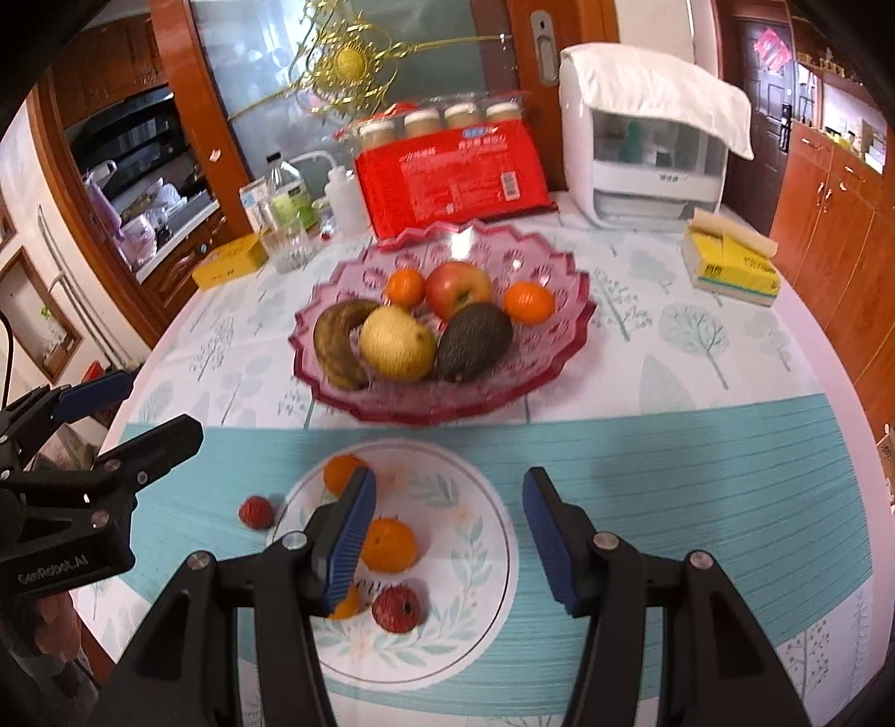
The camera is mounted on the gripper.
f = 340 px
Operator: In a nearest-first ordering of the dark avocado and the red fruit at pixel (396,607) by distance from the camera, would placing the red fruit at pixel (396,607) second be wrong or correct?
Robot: Wrong
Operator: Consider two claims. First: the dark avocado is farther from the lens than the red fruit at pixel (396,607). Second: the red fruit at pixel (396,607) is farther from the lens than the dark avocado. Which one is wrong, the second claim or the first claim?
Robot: The second claim
